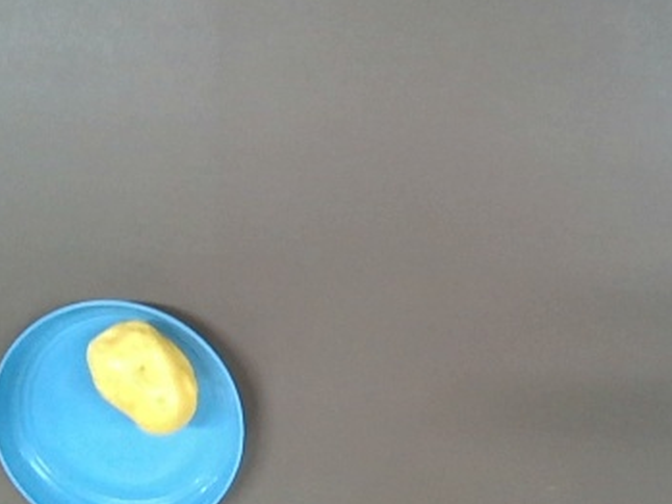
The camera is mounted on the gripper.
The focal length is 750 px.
So how far away from us is the plate at (56, 441) in this picture?
=> 0.599 m
Compute the norm of the vector from the spot at pixel (418, 460) to the spot at pixel (153, 239).
=> 0.270 m
What depth would a depth sensor at the camera report for the potato at (141, 379)?
=> 0.539 m
From where this photo was taken, how far away is the spot at pixel (418, 460)?
=> 0.588 m
At what distance from the camera does the spot at pixel (574, 351) appear?
=> 0.564 m
What's the range from the camera to the spot at pixel (104, 74)?
=> 0.554 m
Say how far the spot at pixel (199, 72) is from the plate at (56, 441).
=> 0.312 m
